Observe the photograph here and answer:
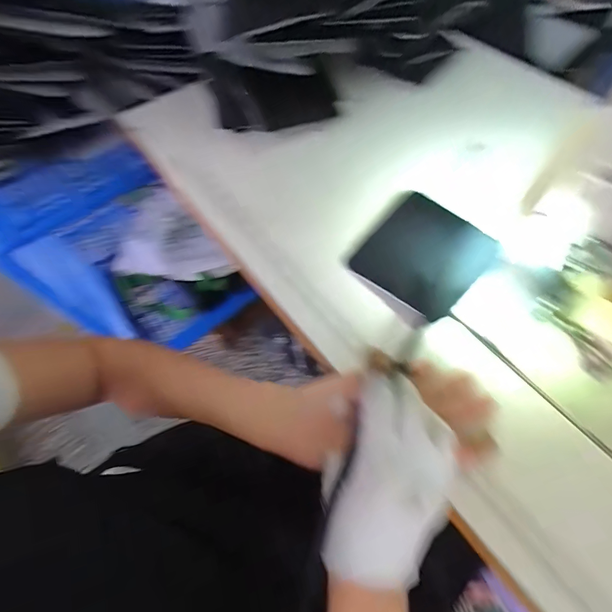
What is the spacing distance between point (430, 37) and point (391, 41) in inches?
2.41

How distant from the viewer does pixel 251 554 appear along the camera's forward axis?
1.157 feet

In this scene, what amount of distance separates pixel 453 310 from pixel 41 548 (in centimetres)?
42.5

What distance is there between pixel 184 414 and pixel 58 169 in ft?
1.487

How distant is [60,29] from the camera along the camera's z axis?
0.450 metres

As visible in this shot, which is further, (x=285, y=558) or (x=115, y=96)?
(x=115, y=96)

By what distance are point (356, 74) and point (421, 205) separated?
0.810 feet

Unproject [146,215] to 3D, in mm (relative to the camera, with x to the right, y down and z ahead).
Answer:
(-396, -227, 923)

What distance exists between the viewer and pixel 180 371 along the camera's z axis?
1.106ft

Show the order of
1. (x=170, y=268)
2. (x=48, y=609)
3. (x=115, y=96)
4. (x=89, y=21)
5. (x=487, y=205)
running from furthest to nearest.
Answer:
(x=170, y=268) > (x=487, y=205) > (x=115, y=96) > (x=89, y=21) > (x=48, y=609)

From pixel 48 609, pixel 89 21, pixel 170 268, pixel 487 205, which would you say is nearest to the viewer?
pixel 48 609

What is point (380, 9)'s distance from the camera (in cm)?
41.6

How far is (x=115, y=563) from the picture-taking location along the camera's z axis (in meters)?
0.332

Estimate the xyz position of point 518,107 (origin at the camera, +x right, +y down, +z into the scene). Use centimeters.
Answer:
(35.6, -33.0, 55.6)

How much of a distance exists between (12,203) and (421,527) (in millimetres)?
700

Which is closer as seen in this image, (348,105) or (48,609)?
(48,609)

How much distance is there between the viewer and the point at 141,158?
0.541 m

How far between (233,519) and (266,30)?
0.519m

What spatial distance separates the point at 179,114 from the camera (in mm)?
526

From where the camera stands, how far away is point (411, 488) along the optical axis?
0.671ft

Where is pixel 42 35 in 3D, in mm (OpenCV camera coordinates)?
(-311, -322, 453)

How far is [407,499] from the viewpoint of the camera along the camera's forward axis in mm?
207
